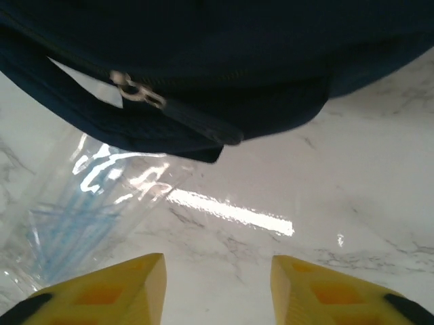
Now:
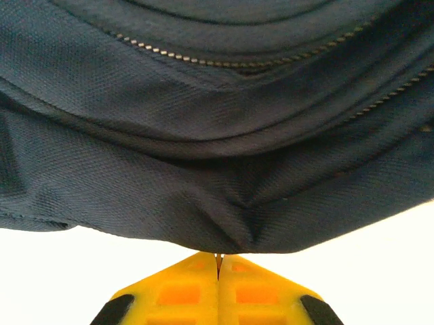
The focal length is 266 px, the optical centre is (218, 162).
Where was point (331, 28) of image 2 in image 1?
out of view
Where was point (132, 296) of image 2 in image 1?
on the gripper
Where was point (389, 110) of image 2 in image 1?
out of view
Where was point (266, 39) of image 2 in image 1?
out of view
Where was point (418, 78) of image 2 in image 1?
out of view
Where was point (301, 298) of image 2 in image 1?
on the gripper
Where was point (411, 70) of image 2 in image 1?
out of view
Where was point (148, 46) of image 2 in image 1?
out of view
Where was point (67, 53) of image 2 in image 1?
out of view
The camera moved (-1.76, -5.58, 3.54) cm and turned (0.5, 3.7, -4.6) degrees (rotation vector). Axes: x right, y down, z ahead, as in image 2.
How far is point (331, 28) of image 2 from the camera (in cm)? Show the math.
Match in image 1: out of view, so can't triangulate
Estimated depth ~ 7.6 cm
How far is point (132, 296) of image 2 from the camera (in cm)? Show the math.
Match in image 1: it moves with the camera, so can't triangulate
Estimated depth ~ 6.3 cm
